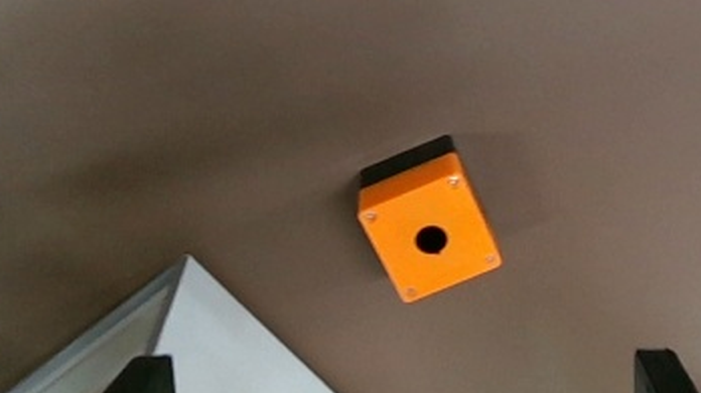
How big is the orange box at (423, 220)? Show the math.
True span ≈ 9.8 cm
Edge pixels: (396, 155), (450, 285)
Span in the image = √((450 − 396)² + (285 − 155)²) = 141 px
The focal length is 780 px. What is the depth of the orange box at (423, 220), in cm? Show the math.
Distance from the camera = focal length × true span / span in the image = 780 × 9.8 / 141 = 54.2 cm
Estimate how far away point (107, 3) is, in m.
0.505
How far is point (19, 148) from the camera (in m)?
0.532
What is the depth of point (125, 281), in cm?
57.4
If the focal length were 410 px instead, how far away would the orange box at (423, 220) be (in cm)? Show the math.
Distance from the camera = focal length × true span / span in the image = 410 × 9.8 / 141 = 28.5 cm
